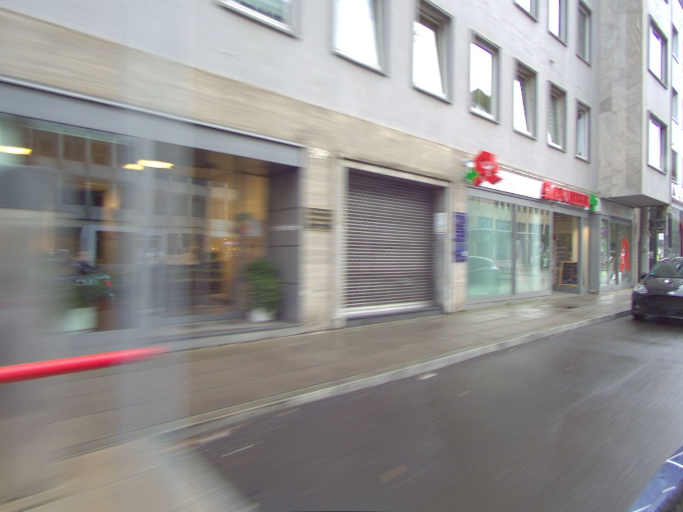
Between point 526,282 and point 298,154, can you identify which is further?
point 526,282

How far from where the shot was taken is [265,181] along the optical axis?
293 inches

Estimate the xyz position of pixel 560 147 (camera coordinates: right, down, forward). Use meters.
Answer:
(6.81, -3.23, 13.17)

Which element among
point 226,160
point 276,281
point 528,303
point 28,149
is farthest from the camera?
point 528,303

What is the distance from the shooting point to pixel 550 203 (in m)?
12.7

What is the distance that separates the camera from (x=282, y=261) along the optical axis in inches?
283

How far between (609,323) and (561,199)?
5.25 m

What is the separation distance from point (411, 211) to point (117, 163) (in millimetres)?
6637

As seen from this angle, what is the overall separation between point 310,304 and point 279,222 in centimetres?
149

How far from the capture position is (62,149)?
25.8ft

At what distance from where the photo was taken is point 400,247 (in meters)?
10.4

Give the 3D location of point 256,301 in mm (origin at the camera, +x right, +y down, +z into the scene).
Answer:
(-1374, 710, 6862)

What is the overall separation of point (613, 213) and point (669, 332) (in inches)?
294

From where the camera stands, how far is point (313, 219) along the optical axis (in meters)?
6.86

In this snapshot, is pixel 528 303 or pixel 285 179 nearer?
pixel 285 179

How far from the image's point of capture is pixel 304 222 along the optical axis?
6.76 meters

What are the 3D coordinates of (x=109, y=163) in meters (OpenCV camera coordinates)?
(-4.98, -1.90, 9.03)

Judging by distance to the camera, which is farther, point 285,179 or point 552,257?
point 552,257

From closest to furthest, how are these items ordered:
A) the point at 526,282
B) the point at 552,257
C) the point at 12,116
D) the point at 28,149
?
1. the point at 12,116
2. the point at 28,149
3. the point at 526,282
4. the point at 552,257

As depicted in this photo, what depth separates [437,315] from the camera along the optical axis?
8.90m

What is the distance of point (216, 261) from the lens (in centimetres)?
898

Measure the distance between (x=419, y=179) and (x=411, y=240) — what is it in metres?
1.89

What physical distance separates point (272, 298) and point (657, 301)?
8311 millimetres
